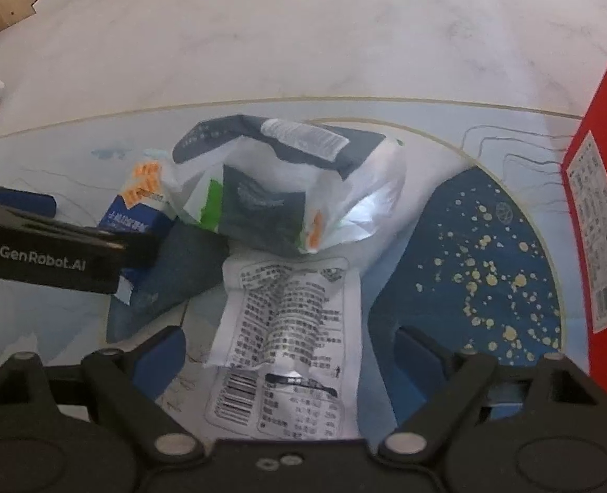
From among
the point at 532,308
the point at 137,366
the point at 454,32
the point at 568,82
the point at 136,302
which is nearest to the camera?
the point at 137,366

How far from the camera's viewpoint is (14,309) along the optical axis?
0.214m

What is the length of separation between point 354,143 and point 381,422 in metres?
0.121

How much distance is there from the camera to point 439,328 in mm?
178

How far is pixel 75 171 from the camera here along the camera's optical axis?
0.262 metres

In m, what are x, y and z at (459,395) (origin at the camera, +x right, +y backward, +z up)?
(0.032, -0.072, -0.031)

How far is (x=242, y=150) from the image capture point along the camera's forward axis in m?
0.157

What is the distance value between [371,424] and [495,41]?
0.994 feet

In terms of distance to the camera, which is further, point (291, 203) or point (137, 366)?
point (291, 203)

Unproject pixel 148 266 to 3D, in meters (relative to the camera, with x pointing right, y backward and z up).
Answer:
(-0.083, -0.199, -0.011)

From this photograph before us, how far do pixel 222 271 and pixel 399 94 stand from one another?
0.547ft

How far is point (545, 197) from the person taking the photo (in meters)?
0.200

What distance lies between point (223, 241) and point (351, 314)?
8.0 cm

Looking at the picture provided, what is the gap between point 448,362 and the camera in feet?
0.318

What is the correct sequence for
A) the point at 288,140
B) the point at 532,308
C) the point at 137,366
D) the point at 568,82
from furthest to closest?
the point at 568,82 → the point at 532,308 → the point at 288,140 → the point at 137,366

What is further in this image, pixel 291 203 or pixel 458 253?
pixel 458 253

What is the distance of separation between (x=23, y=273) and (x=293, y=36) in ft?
0.901

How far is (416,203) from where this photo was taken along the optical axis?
210mm

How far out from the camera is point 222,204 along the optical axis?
17.0cm

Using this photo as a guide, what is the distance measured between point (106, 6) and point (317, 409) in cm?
54.1

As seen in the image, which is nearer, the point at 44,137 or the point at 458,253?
the point at 458,253

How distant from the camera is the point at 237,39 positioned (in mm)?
304

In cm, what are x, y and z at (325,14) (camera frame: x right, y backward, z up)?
(2.1, -30.5, 20.6)
